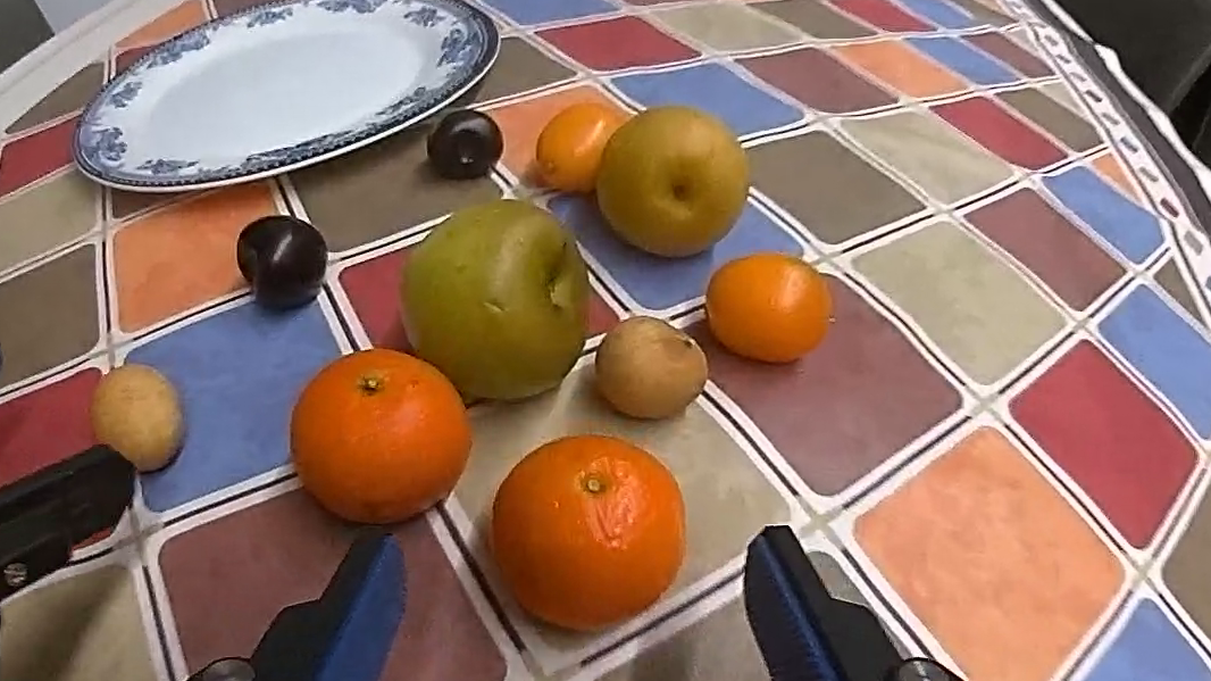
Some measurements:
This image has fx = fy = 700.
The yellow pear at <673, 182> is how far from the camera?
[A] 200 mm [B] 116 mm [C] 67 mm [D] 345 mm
A
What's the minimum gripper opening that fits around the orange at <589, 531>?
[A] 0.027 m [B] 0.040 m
B
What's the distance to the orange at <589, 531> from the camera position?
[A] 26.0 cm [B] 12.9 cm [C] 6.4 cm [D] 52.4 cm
B
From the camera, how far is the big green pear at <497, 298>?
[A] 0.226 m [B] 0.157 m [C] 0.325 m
B
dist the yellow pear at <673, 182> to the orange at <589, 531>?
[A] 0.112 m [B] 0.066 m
A
